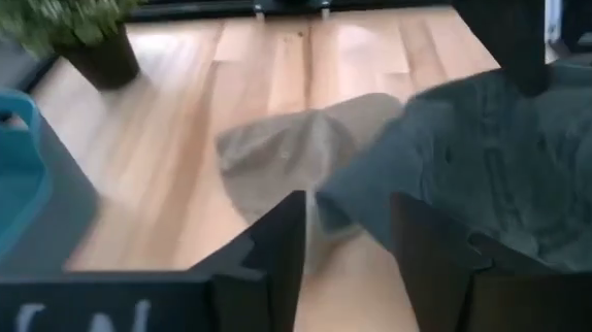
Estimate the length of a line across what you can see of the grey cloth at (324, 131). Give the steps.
Real size ≈ 20.1 cm
Opposite edges: (225, 184), (390, 97)
Size in pixels = √((390 - 225)² + (184 - 97)²) = 187 px
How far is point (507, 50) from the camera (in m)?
0.195
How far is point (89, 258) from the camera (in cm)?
30.8
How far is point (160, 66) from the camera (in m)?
0.493
